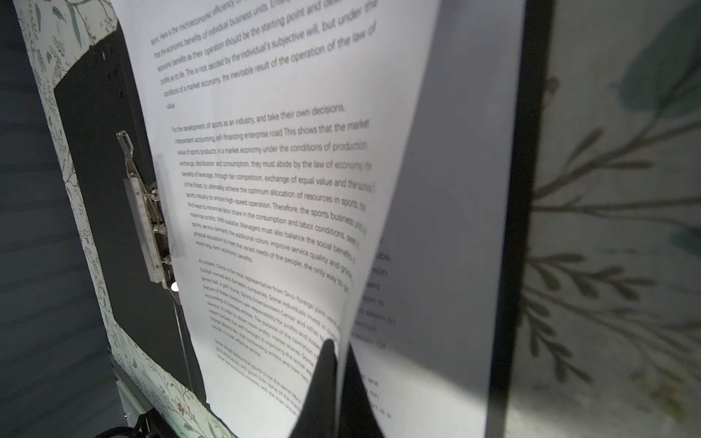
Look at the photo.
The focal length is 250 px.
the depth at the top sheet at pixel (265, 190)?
11.9 cm
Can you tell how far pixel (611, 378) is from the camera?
6.6 cm
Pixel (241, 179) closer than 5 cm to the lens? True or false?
false
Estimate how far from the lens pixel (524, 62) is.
6.2 cm
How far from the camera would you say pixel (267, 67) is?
10.2 cm
